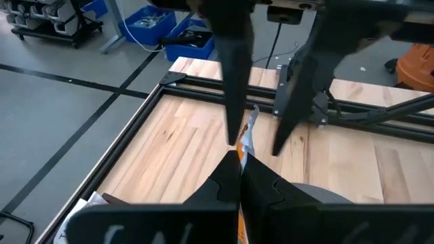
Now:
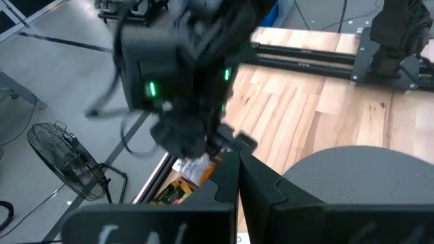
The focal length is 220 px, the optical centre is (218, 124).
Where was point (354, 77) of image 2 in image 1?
[276, 112]
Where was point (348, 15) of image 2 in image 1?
[275, 52]
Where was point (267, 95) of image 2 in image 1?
[192, 130]
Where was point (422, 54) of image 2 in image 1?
[329, 91]
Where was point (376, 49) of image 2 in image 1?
[293, 84]
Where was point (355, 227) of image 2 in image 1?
on the gripper
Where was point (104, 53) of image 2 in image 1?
[17, 73]
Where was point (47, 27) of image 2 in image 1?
out of view
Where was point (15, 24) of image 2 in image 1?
out of view
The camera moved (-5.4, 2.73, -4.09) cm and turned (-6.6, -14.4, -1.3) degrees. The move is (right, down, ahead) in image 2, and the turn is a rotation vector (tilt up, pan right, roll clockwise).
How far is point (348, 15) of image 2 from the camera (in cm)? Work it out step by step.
In image 1: (275, 52)
Lens distortion: small
With the camera's turn undone = (275, 52) rotated by (6.6, 14.4, 1.3) degrees = (347, 15)
Disparity in x = 347 − 348 = -1 px, too small to triangulate
Estimated depth ≈ 203.4 cm
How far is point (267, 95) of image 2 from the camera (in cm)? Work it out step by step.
In image 1: (192, 130)
Lens distortion: small
With the camera's turn undone = (192, 130) rotated by (6.6, 14.4, 1.3) degrees = (248, 104)
Disparity in x = 248 − 267 = -19 px
Pixels from centre = 248 − 218 = 30 px
Depth = (focal length × move right − pixels from centre × move ahead) ÷ disparity = (220 × (-5.4) − 30 × (-4.09)) ÷ (-19) = (-1188 − (-122.7)) ÷ (-19) = -1065.3 ÷ (-19) = 56.1 cm
